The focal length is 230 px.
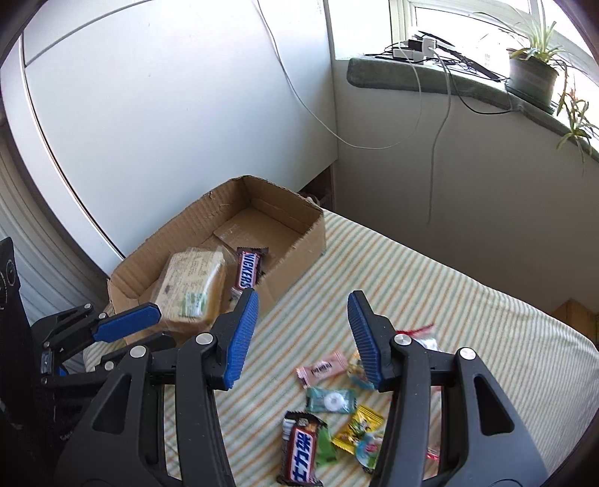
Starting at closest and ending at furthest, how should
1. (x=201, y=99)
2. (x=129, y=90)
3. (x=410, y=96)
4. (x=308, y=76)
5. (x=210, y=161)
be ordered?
(x=129, y=90)
(x=201, y=99)
(x=210, y=161)
(x=410, y=96)
(x=308, y=76)

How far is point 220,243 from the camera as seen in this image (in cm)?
31.9

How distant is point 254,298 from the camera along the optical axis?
0.116m

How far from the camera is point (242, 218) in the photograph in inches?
13.68

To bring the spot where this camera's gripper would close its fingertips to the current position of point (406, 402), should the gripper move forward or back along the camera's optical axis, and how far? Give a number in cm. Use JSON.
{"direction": "back", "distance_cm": 8.1}

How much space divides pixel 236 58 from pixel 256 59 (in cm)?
4.6

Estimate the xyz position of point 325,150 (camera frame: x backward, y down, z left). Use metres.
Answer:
(-0.620, -0.241, -0.069)

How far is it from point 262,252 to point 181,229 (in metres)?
0.124

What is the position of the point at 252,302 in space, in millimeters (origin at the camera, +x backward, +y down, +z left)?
(-112, 34, 24)

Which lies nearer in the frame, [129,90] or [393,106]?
[129,90]

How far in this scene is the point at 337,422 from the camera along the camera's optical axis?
0.511 feet

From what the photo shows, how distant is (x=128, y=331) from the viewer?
121 millimetres

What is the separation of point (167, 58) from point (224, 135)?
0.176 meters

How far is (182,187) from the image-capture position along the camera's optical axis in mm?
338

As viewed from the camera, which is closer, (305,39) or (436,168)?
(305,39)

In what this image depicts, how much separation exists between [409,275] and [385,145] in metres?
0.415

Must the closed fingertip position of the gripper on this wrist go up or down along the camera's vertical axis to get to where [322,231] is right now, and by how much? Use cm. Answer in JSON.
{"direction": "up", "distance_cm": 4.2}

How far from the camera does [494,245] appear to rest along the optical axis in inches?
18.18

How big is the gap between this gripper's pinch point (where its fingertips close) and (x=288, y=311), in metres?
0.123

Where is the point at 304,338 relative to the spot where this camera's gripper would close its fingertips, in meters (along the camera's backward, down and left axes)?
(-0.090, 0.067, -0.003)

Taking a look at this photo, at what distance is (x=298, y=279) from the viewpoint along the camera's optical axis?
10.58 inches

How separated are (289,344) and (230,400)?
0.284 ft

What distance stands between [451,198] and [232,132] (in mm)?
528

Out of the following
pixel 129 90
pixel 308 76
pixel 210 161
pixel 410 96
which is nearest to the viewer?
pixel 129 90

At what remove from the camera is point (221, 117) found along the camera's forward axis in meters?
0.338

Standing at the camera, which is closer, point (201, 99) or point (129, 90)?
point (129, 90)

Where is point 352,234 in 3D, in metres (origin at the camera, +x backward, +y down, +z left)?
(-0.303, -0.002, -0.068)
